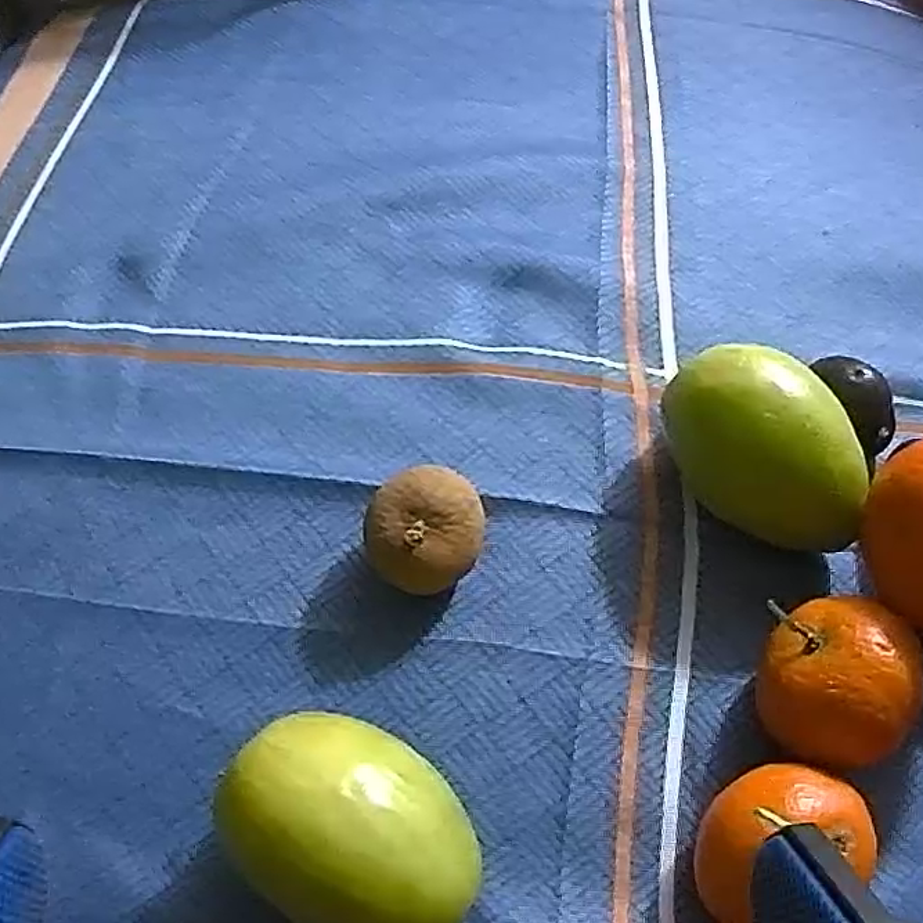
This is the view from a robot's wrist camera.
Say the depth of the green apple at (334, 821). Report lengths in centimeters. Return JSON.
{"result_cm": 13.9}
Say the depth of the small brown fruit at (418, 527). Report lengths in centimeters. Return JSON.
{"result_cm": 17.0}
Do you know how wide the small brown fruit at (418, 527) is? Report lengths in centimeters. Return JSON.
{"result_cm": 2.7}
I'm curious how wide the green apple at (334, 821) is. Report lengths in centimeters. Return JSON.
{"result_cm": 4.9}
